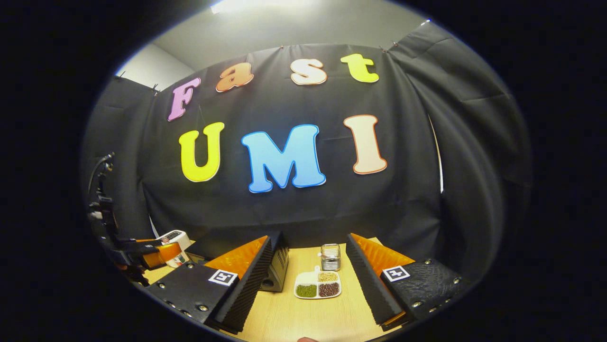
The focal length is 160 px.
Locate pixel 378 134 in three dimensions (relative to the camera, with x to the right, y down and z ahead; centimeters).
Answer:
(33.8, -20.6, 61.4)

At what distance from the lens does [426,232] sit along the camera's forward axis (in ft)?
1.916

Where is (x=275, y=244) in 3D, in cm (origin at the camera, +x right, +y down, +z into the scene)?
(-9.4, 25.9, 44.0)

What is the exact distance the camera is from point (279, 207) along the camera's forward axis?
644 millimetres

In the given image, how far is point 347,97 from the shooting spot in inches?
23.63

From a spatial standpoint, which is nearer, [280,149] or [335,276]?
[335,276]

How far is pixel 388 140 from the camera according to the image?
615 millimetres

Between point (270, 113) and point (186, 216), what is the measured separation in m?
0.790

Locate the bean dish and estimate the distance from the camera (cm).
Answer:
[317, 288], 36.6 cm

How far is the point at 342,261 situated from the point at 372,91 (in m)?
0.896

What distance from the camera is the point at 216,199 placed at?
64.1cm

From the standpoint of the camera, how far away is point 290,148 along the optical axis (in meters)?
0.619

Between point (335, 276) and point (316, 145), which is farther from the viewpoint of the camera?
point (316, 145)

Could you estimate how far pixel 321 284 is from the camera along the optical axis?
0.385 m

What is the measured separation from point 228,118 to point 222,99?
138mm

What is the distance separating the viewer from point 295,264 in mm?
535

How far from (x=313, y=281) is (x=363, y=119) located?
766 mm

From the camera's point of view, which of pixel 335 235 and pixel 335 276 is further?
pixel 335 235
